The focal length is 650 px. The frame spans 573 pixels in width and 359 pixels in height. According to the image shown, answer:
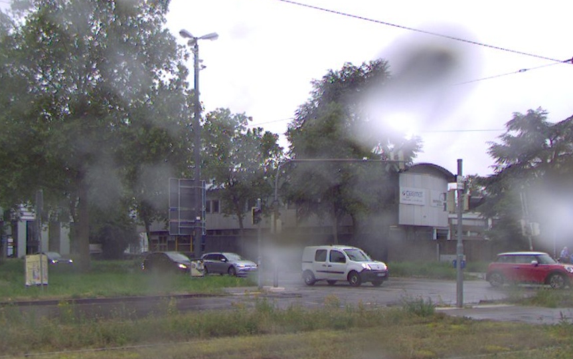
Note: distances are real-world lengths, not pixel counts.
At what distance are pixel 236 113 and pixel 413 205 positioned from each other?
62.1ft

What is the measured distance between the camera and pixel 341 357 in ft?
27.9

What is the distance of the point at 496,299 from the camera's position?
18200mm

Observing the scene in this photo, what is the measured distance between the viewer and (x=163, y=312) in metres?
11.7

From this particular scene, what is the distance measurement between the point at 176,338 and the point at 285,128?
1711 inches

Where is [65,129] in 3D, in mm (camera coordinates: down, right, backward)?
(-2591, -11741, -33982)

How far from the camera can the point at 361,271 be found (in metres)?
29.4

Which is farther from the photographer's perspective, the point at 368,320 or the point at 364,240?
the point at 364,240

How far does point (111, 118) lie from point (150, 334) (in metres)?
25.9

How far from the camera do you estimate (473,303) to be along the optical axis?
16.7m

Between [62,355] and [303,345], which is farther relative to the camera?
[303,345]

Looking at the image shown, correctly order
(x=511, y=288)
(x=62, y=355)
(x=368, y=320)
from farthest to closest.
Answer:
(x=511, y=288) → (x=368, y=320) → (x=62, y=355)

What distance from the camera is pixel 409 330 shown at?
10362 millimetres

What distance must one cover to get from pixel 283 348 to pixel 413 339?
2.27 meters

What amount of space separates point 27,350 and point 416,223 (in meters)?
64.7

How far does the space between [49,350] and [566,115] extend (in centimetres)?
8141

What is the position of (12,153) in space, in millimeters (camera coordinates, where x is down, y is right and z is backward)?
(-1414, -15126, -34960)

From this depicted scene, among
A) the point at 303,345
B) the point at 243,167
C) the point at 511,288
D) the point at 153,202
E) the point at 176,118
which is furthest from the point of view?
the point at 153,202

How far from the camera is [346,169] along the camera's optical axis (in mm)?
51040

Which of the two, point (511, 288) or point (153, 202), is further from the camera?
point (153, 202)

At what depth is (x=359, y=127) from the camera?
58.5 metres

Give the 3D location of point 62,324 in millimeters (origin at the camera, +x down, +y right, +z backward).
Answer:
(2302, -3720, -10363)

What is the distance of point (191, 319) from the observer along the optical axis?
11.3m
